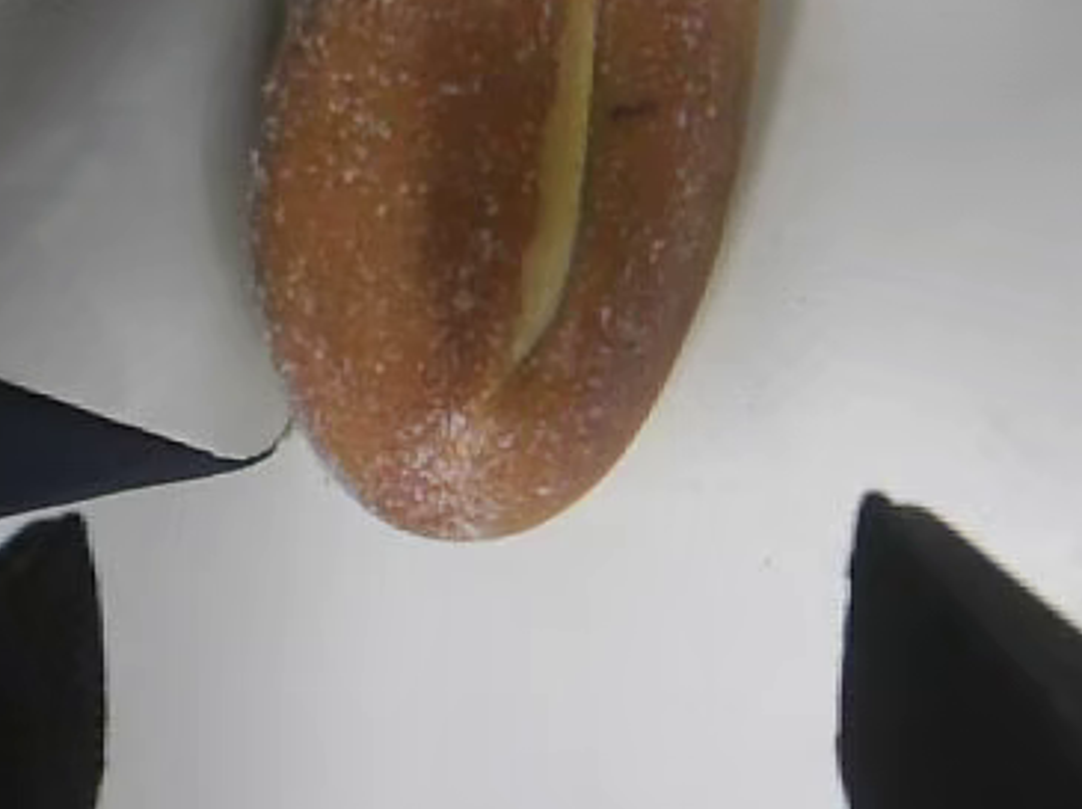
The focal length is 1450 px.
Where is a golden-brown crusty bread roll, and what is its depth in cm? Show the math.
Location: (511, 84)
Endpoints: (267, 97), (736, 164)
Apparent size = √((736 - 267)² + (164 - 97)²) = 474 px
Real size ≈ 6.3 cm
Distance from the camera = focal length · real size / apparent size = 1450 · 6.3 / 474 = 19.3 cm
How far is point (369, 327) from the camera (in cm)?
18.8
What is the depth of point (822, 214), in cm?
22.4
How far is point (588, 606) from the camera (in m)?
0.25
